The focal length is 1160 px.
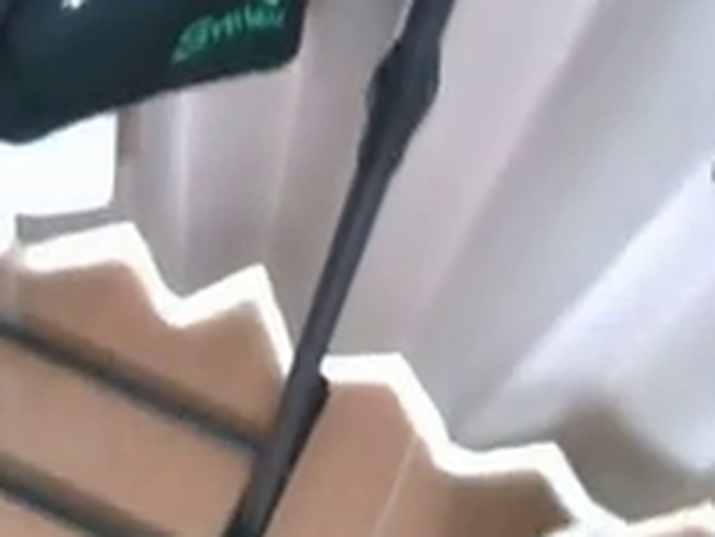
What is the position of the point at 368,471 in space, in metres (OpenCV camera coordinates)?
(0.007, 0.224, 1.304)

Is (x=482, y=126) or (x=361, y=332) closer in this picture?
(x=482, y=126)

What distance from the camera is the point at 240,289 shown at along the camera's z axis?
54.35 inches

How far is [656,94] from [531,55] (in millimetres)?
100

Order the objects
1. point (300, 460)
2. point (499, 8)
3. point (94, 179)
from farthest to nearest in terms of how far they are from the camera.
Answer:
point (300, 460) > point (94, 179) > point (499, 8)

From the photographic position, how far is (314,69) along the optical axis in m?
1.011

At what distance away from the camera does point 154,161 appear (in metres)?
1.087

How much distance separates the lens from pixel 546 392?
1234 mm

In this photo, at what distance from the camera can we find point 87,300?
4.406 feet

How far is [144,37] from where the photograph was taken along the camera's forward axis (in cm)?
68.7

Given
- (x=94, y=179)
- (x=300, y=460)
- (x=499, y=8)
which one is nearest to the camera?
(x=499, y=8)

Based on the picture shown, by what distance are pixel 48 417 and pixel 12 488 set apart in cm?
9.0

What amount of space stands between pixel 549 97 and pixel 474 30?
0.463ft

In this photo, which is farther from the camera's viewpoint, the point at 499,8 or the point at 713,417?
the point at 713,417

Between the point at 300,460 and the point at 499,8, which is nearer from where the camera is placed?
the point at 499,8

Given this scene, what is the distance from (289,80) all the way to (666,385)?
0.469 m

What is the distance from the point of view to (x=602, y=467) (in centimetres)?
133.2

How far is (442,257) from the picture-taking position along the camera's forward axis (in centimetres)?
118.5

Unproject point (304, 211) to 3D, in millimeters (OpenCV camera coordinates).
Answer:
(-58, -59, 1176)

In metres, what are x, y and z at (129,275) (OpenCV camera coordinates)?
(-0.278, 0.008, 1.371)

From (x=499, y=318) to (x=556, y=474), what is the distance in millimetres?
267

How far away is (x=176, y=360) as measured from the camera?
1327 mm

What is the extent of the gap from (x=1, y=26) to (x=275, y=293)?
0.755 m
